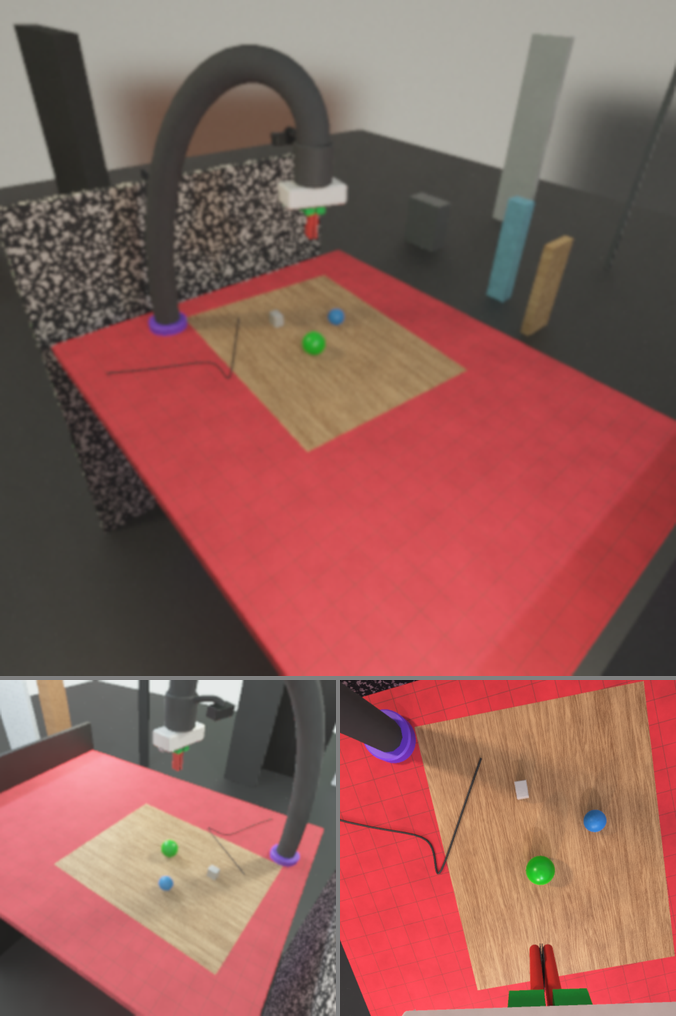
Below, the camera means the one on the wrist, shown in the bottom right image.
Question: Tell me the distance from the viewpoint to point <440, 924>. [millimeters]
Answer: 492 mm

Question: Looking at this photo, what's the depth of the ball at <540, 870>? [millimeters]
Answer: 397 mm

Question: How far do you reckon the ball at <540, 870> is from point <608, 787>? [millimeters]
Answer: 214 mm

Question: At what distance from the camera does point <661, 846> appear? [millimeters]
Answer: 421 mm

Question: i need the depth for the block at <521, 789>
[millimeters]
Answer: 406 mm

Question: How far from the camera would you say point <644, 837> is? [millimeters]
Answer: 423 mm

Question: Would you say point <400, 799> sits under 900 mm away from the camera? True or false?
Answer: true

